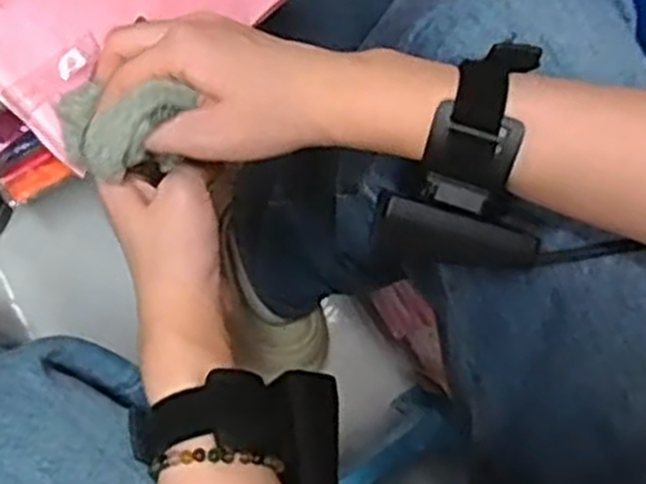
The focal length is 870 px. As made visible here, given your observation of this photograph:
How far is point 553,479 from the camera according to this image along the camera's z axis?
475 mm

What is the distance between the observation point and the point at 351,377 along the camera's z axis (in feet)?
2.94

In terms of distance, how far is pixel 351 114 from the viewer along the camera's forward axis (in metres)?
0.38

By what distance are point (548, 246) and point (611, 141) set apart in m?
0.08

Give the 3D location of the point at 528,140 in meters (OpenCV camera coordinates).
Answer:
(0.082, -0.043, 0.370)

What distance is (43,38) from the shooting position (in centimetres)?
42.9

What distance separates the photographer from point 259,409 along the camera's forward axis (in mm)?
385

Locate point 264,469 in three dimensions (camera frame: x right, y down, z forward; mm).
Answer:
(-25, 92, 372)

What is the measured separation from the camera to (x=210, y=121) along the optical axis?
37.5 cm

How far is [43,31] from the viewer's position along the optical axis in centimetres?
43.1

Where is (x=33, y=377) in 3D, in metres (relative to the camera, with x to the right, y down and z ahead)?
(-0.120, 0.056, 0.358)

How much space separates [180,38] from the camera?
1.242ft

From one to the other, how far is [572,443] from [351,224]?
16.1cm

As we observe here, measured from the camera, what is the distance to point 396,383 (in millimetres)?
908
